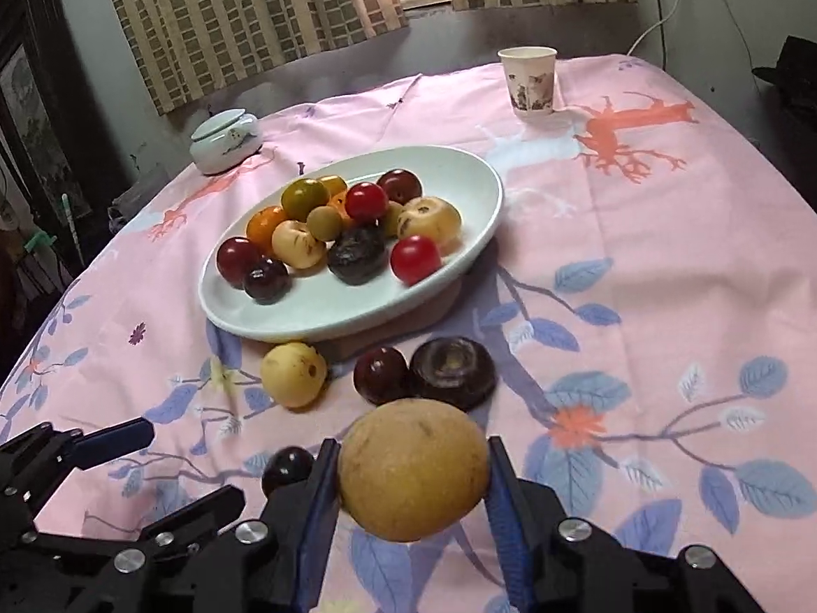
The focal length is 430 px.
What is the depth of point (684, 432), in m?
0.169
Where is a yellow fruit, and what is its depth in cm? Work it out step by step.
Location: (293, 374)
Opposite edges: (272, 348), (317, 401)
Apparent span = √((317 − 272)² + (401 − 348)²) = 70 px
Real span ≈ 4.0 cm
Depth = focal length × real span / apparent span = 430 × 4.0 / 70 = 24.6 cm
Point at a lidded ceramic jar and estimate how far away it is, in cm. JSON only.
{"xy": [226, 140], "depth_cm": 62.1}
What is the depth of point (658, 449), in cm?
16.9
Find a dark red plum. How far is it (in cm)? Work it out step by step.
Location: (381, 376)
Opposite edges: (354, 383), (407, 368)
Apparent span = √((407 − 354)² + (383 − 368)²) = 55 px
Real span ≈ 3.0 cm
Depth = focal length × real span / apparent span = 430 × 3.0 / 55 = 23.5 cm
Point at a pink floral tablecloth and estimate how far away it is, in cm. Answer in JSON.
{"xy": [736, 249], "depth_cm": 22.5}
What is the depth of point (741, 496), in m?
0.138
